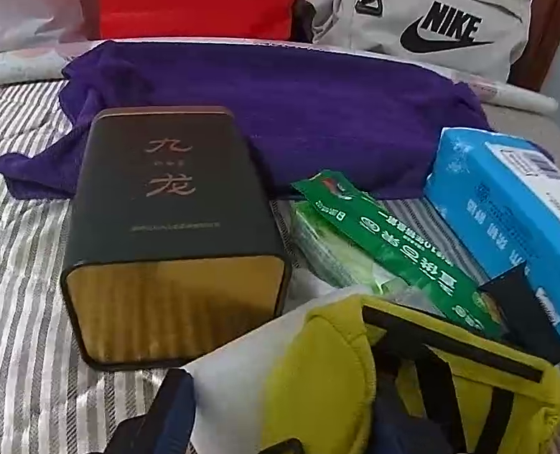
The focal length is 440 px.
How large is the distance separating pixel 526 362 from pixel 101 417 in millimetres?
162

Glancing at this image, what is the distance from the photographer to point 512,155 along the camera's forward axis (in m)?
0.264

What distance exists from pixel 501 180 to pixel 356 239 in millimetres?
105

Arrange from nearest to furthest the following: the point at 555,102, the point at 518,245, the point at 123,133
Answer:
the point at 123,133, the point at 518,245, the point at 555,102

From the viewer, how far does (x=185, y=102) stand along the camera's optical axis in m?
0.367

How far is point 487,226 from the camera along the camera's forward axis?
0.249 metres

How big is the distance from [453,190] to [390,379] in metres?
0.202

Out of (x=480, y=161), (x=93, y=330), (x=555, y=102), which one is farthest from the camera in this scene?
(x=555, y=102)

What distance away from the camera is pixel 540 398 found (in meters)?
0.127

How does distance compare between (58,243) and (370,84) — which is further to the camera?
(370,84)

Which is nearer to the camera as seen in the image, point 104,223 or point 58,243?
point 104,223

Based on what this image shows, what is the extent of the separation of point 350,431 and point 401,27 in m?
0.509

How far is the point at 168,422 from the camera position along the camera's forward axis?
0.091m

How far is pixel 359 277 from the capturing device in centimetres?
20.1

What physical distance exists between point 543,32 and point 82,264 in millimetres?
853

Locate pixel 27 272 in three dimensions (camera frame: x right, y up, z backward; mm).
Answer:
(-132, -21, -204)

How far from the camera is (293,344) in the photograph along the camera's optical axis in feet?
0.407

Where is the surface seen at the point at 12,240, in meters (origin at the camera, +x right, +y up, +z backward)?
(-0.153, -0.004, -0.219)

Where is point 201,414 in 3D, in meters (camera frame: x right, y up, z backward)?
(-0.023, -0.054, -0.117)

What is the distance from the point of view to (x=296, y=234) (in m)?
0.241

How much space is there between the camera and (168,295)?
0.150 m

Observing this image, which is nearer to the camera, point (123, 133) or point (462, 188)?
point (123, 133)

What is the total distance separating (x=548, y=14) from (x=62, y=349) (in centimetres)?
87.3
